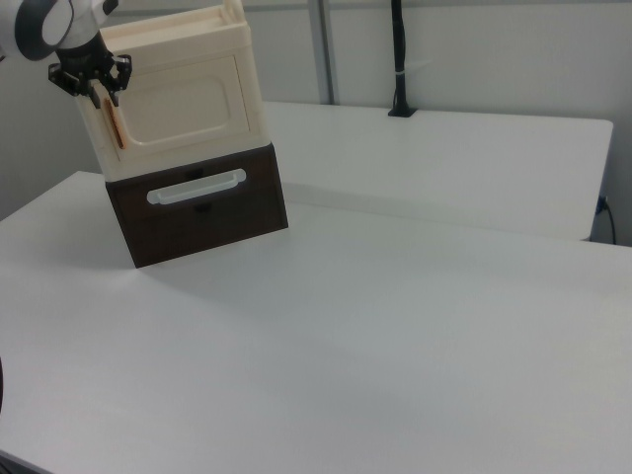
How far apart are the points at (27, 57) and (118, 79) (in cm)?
25.8
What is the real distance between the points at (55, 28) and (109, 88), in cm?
24.7
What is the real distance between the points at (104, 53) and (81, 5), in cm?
10.9
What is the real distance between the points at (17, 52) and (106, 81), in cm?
24.0
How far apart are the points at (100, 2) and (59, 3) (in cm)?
12.4
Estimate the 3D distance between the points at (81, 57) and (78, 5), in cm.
9.5
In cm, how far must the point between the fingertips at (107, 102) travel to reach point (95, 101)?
2.6
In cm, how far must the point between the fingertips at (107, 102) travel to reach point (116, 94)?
3.6
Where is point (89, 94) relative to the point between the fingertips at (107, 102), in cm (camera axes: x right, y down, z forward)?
-1.5, -0.4, -4.5
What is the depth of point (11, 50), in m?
0.77
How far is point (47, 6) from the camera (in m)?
0.76
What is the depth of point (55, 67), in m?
0.98
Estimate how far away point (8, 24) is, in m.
0.74
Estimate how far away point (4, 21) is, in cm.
73.9
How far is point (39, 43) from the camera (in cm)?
76.8
